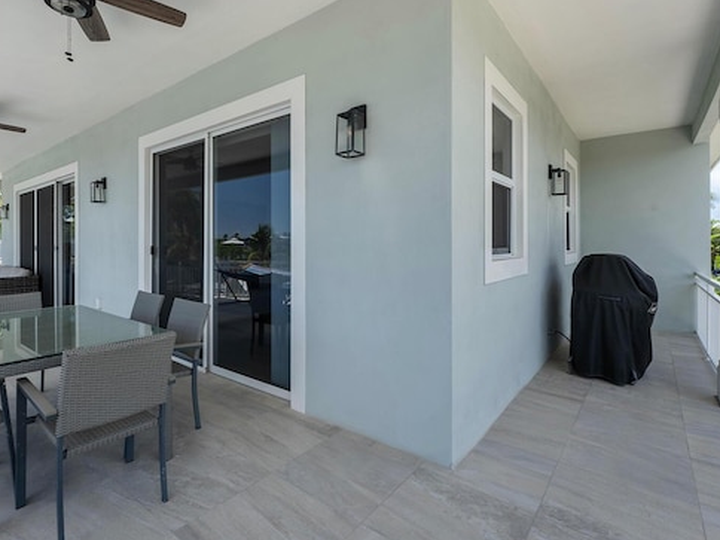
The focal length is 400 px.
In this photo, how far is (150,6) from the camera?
7.30 ft

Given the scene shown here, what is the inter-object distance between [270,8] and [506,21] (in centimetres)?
174

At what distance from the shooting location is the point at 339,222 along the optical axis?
265 centimetres

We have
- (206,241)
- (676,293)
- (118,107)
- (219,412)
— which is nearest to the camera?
(219,412)

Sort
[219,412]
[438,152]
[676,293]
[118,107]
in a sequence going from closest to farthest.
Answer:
[438,152] → [219,412] → [118,107] → [676,293]

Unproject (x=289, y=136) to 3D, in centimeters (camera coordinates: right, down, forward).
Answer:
(-56, -104, 302)

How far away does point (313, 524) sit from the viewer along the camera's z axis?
1805mm

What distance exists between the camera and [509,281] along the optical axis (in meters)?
3.22

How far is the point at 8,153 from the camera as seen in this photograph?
21.0 feet

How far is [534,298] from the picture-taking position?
3.98 m

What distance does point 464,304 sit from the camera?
2409 millimetres

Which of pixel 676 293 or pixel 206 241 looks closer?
pixel 206 241

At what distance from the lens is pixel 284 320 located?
3.16 meters

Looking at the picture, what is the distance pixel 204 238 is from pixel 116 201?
172 centimetres

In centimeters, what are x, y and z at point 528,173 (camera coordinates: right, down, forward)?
(146, -86, 366)

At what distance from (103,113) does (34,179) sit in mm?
3060

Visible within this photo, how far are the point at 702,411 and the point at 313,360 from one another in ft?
9.57

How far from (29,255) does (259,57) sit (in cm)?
679

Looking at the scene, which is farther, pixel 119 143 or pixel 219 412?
pixel 119 143

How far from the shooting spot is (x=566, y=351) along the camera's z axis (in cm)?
492

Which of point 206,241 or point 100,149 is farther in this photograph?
point 100,149

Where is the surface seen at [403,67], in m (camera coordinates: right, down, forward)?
(0.25, -1.19, 2.33)

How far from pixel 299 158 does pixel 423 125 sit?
95cm
